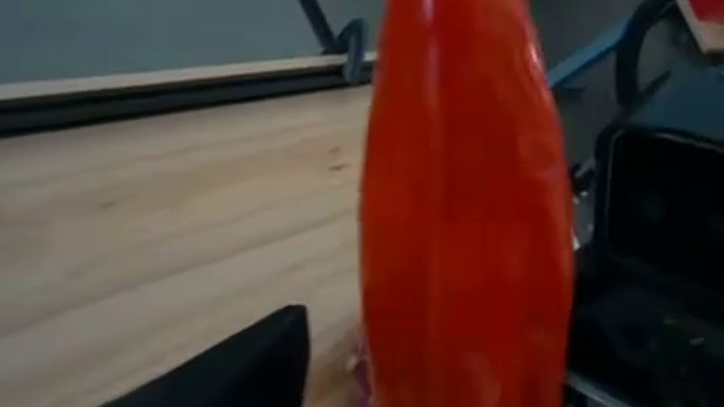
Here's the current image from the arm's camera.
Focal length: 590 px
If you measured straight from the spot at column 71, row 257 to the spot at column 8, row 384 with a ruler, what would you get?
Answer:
9.0 cm.
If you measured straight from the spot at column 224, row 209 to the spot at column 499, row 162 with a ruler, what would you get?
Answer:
45.6 cm.
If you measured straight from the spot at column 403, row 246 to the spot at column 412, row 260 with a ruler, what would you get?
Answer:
0.2 cm.
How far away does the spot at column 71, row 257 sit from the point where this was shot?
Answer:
43.0 cm.
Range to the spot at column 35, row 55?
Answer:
135.5 cm.
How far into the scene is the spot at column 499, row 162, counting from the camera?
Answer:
7.3 cm.
